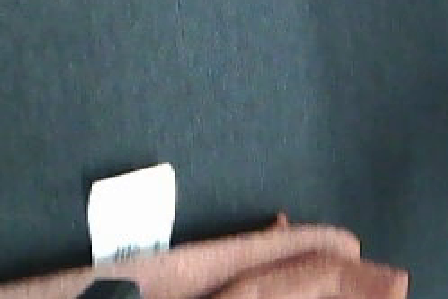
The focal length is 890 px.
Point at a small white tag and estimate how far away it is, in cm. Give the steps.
Location: (128, 206)
Edges: (127, 173), (138, 253)
Size in pixels = sqrt((138 - 127)^2 + (253 - 173)^2) = 81 px
True size ≈ 2.3 cm
Depth = focal length * true size / size in pixels = 890 * 2.3 / 81 = 25.3 cm
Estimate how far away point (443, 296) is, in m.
0.368
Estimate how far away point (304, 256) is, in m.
0.298
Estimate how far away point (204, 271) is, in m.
0.268
